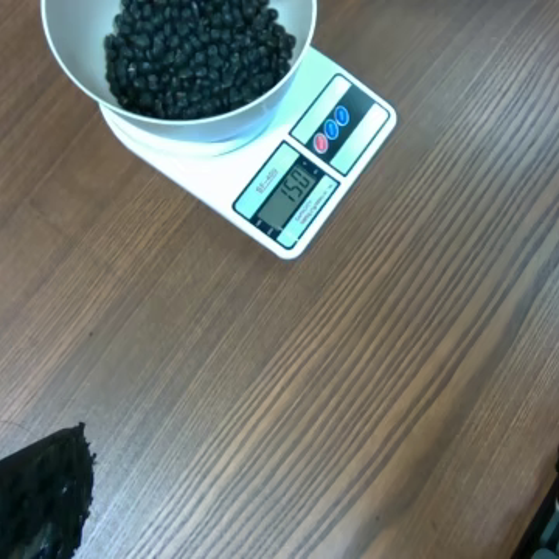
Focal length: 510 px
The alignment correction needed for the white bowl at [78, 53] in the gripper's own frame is 167 mm to the left and 62 mm up.
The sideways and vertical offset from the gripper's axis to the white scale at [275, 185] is 46 mm to the left and 30 mm down.
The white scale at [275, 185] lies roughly 307 mm from the fingertips.
